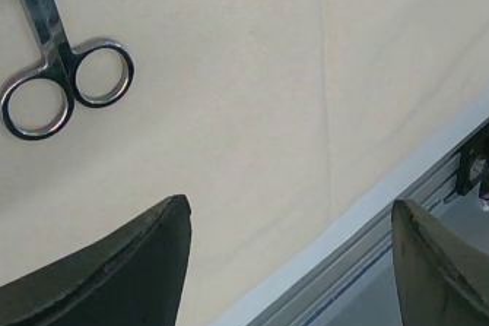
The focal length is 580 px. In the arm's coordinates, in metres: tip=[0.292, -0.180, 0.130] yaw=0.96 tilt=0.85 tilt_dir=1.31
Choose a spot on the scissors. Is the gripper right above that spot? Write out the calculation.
Scissors: pixel (60, 63)
Going straight down, the gripper lands at: (78, 64)
Error right in the image ~ -0.007 m
Error up in the image ~ 0.003 m
Image right, in the arm's axes = (cos(yaw), sin(yaw)) = (cos(0.96), sin(0.96)) = (0.574, 0.819)
Image up, in the arm's axes = (-sin(yaw), cos(yaw)) = (-0.819, 0.574)
Move = error right * image right + error up * image up = -0.007 * (0.574, 0.819) + 0.003 * (-0.819, 0.574) = (-0.006, -0.004) m
Goal = tip + move = (0.292, -0.180) + (-0.006, -0.004) = (0.286, -0.184) m
Distance to move = sqrt((-0.006)**2 + (-0.004)**2) = 0.007 m
Lined up (within 0.02 m)? 0.007 < 0.02, so yes
